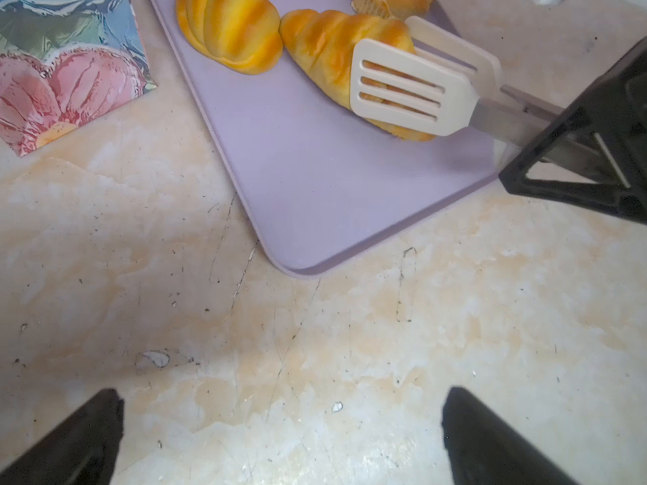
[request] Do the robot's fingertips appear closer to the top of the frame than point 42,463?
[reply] yes
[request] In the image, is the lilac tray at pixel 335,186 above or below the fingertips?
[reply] above
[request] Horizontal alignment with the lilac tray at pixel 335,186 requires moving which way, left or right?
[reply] right
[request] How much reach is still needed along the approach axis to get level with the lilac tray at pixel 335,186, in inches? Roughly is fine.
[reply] 8 in
